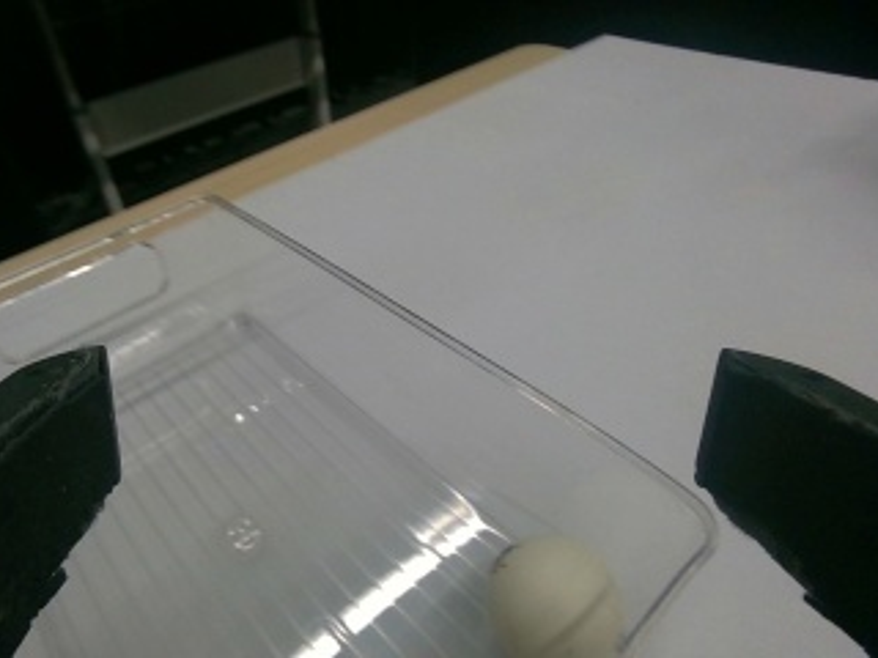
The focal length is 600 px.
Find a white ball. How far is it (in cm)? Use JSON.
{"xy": [558, 618], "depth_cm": 16.8}
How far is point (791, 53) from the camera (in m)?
0.675
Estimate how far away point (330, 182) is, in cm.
48.8
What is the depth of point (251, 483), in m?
0.265
